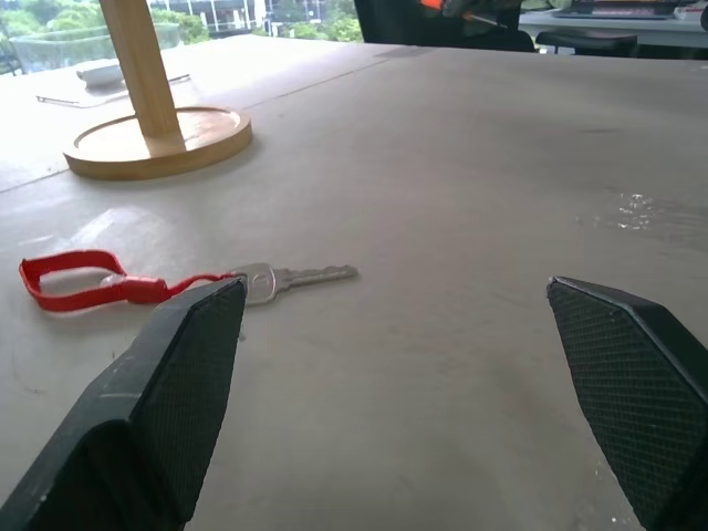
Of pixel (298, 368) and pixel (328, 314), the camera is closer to pixel (298, 368).
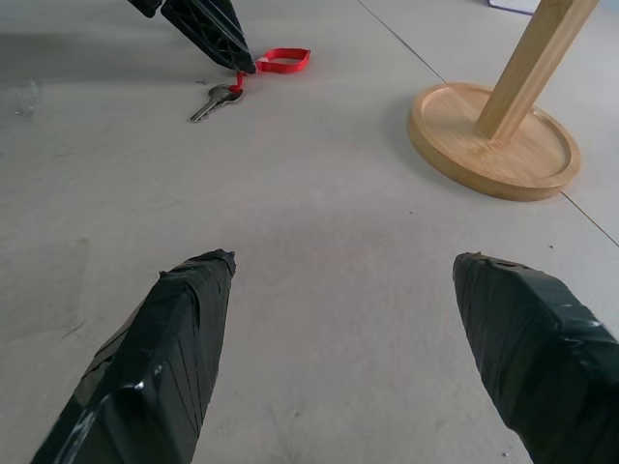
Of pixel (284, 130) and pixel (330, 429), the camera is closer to pixel (330, 429).
